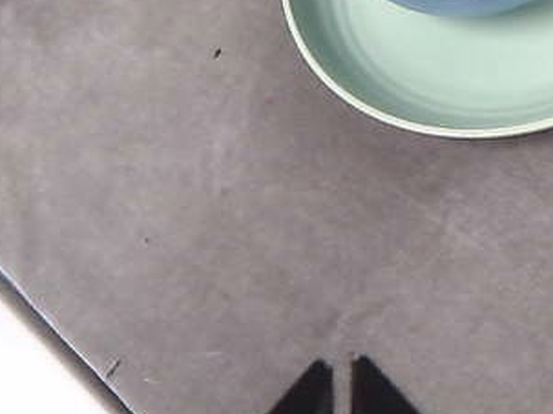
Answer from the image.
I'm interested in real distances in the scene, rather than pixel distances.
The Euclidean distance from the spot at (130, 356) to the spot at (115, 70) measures 0.151 metres.
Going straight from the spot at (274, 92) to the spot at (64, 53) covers 0.135 metres.
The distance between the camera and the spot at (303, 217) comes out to 0.359 metres.
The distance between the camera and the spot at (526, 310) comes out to 0.304 metres.
